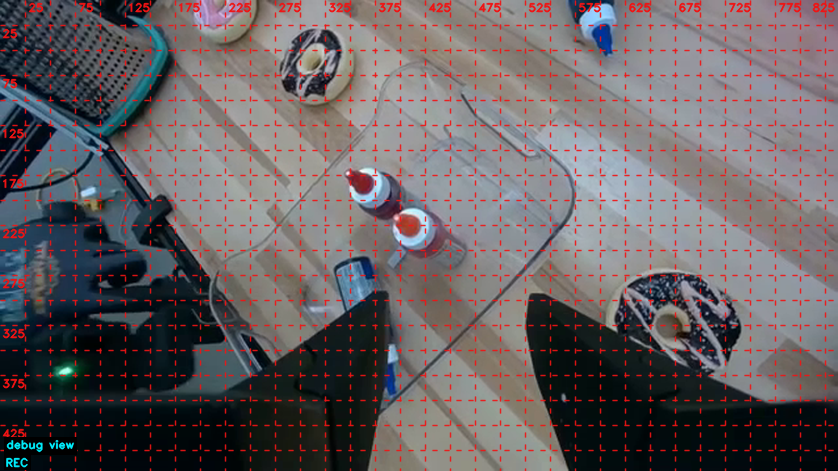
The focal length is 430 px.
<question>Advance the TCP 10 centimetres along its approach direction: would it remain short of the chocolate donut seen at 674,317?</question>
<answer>Yes.</answer>
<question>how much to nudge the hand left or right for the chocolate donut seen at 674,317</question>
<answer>Right 17.1 centimetres.</answer>
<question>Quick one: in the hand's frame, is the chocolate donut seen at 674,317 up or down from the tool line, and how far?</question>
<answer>Down 10.3 centimetres.</answer>
